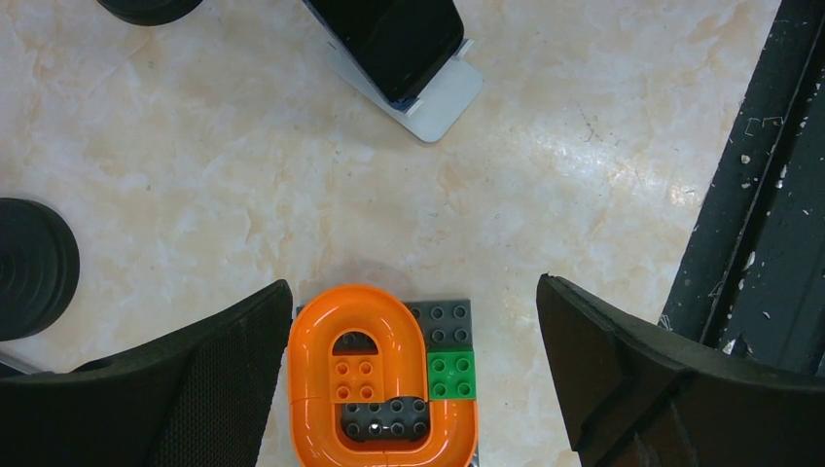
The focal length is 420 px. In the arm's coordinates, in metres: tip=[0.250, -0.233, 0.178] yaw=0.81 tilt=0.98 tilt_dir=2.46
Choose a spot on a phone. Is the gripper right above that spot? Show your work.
Phone: at (399, 36)
Where the gripper would land: (444, 282)
Error right in the picture ≈ -0.021 m
Error up in the picture ≈ 0.144 m
Picture right, in the arm's axes = (cos(yaw), sin(yaw)) = (cos(0.81), sin(0.81)) = (0.689, 0.724)
Picture up, in the arm's axes = (-sin(yaw), cos(yaw)) = (-0.724, 0.689)
Move = error right * picture right + error up * picture up = -0.021 * (0.689, 0.724) + 0.144 * (-0.724, 0.689) = (-0.119, 0.084) m
Goal = tip + move = (0.250, -0.233) + (-0.119, 0.084) = (0.131, -0.149) m
Length of the move = sqrt((-0.119)^2 + 0.084^2) = 0.146 m
Lined up (within 0.02 m)? 0.146 >= 0.02, so no
